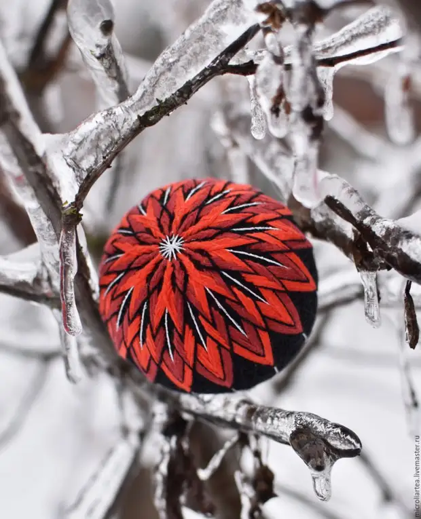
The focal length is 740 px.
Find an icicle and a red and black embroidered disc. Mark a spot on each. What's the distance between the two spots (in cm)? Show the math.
Icicle: at (68, 280), depth ≈ 22.8 cm
Red and black embroidered disc: at (208, 286), depth ≈ 23.4 cm
Offset in the image plane ≈ 4.3 cm
Depth offset = 23.4 - 22.8 = 0.6 cm
Total distance = sqrt(offset in the image plane^2 + depth offset^2) = sqrt(4.3^2 + 0.6^2) = 4.3 cm
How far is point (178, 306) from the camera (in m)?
0.236
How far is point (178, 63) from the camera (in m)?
0.216
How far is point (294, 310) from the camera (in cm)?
24.5
